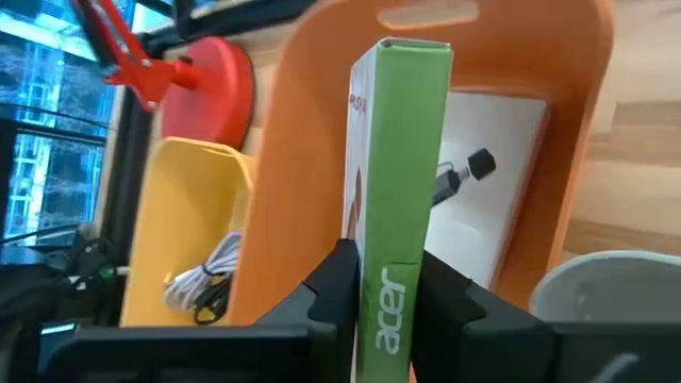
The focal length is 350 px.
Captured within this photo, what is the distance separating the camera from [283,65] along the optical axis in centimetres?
17.6

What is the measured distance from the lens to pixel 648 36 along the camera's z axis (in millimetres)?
144

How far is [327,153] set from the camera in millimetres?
210

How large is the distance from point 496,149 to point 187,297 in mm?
266

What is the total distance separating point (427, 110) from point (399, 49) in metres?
0.01

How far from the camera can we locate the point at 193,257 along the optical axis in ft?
1.03

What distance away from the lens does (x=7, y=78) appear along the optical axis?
2.28 metres

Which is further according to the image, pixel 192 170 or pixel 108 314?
pixel 108 314

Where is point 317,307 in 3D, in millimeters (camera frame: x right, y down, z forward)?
(-5, 21, 64)

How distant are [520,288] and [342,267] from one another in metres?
0.12

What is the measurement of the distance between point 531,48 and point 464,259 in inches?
4.00

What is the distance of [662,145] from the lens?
0.452ft

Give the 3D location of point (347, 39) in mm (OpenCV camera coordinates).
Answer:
(1, -78, 174)

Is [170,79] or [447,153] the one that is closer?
[447,153]

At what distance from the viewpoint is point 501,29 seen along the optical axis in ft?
0.45

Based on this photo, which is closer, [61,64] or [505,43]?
[505,43]

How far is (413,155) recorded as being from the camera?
6.9 centimetres
